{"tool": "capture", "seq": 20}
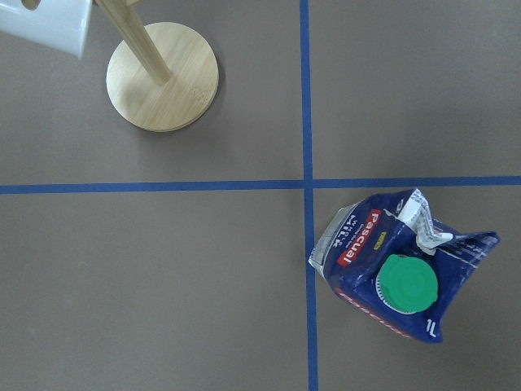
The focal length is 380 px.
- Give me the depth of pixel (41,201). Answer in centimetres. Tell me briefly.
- 43.1 cm, roughly.
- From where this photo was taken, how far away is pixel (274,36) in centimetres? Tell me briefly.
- Maybe 44.3 cm.
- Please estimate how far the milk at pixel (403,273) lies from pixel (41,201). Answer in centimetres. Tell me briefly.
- Straight line: 39.7 cm.
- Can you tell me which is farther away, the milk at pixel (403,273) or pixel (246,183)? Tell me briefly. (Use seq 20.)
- Pixel (246,183) is more distant.
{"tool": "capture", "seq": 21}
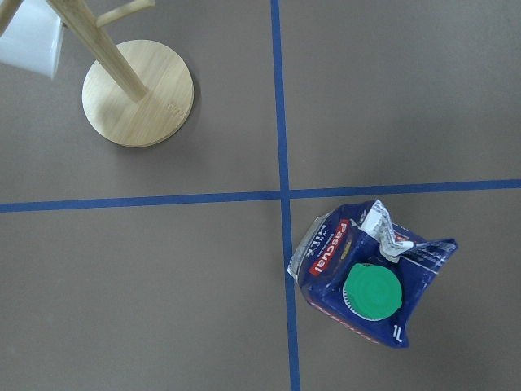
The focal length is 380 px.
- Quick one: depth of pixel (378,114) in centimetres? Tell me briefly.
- About 44.0 cm.
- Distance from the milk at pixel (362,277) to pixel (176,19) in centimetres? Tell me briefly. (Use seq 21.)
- Around 38.9 cm.
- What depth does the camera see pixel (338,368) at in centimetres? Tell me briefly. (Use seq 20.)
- 39.8 cm.
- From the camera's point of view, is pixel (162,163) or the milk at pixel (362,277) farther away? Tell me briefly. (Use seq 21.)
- I'd go with pixel (162,163).
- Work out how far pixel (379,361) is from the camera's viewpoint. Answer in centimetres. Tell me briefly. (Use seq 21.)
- That's 40.4 cm.
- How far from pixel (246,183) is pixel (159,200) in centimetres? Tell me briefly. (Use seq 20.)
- Just about 10.0 cm.
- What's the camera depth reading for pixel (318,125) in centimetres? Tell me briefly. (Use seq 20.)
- The camera is 42.9 cm from pixel (318,125).
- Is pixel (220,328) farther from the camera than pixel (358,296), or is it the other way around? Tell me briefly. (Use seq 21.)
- pixel (220,328)
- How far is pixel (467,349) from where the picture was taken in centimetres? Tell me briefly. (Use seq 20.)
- 39.5 cm, roughly.
